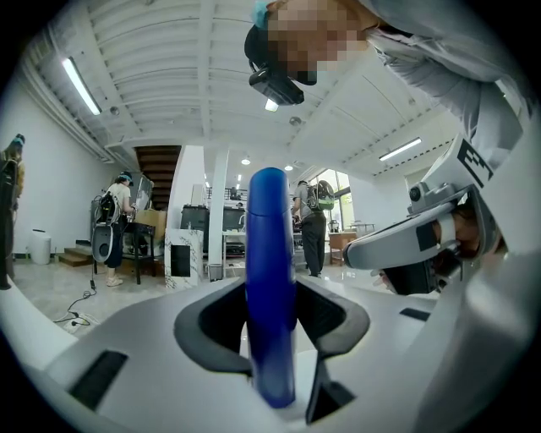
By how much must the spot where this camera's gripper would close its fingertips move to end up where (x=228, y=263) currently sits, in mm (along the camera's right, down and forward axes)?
(-711, 730, 1825)

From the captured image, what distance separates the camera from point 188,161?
242.4cm

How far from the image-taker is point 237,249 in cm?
225.7

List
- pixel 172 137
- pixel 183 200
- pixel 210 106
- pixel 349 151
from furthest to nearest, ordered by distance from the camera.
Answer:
pixel 349 151, pixel 183 200, pixel 172 137, pixel 210 106

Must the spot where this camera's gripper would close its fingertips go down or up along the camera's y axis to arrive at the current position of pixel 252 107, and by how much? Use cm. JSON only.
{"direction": "up", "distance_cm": 186.8}

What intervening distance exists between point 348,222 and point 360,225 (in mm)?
1154

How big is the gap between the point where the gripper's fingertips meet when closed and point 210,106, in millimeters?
2638

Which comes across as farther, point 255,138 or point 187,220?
point 255,138

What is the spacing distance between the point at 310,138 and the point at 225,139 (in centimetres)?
180.8

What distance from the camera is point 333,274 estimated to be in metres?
2.00

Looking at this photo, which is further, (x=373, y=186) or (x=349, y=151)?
(x=373, y=186)

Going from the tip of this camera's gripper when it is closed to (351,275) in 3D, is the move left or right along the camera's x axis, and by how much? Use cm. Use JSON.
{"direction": "right", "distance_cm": 133.1}

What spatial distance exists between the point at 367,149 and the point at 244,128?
9.667 feet

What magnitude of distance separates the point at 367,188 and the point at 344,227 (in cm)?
195.9

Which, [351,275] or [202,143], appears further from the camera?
[202,143]

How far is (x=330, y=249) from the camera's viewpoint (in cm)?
280.5

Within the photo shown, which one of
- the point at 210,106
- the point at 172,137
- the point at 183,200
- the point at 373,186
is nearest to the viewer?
the point at 210,106

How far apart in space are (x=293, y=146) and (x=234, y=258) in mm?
2576

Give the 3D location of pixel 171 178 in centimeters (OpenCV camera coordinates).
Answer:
(-256.8, -95.0, 268.4)

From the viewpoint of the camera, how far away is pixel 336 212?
5.72 meters

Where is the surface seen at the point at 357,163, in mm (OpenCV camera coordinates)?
(2362, -1422, 2980)

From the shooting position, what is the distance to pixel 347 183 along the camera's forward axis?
16.578ft

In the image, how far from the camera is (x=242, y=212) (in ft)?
7.88

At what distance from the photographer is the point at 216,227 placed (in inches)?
77.71

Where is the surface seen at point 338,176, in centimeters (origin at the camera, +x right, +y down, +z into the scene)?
(314.0, -184.3, 549.0)

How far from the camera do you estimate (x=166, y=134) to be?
1.82m

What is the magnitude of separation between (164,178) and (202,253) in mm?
2432
